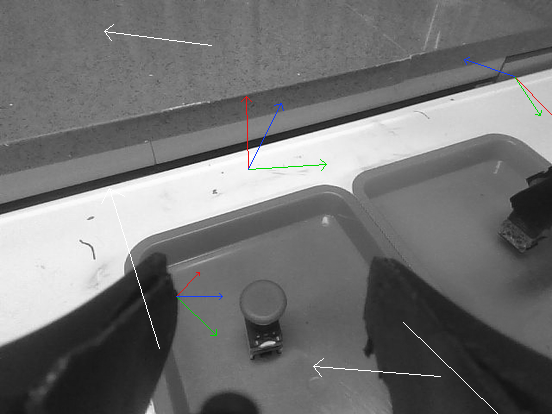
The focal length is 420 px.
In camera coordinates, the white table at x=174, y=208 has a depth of 20.3 inches.
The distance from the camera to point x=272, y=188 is 21.3 inches.
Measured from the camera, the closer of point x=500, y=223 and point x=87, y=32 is point x=500, y=223.
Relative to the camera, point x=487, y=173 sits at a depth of 22.4 inches.
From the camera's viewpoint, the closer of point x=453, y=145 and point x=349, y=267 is point x=349, y=267.
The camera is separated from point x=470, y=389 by 2.7 inches.
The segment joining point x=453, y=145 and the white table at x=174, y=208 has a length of 14.6 inches.
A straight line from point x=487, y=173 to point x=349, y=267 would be 10.0 inches long.
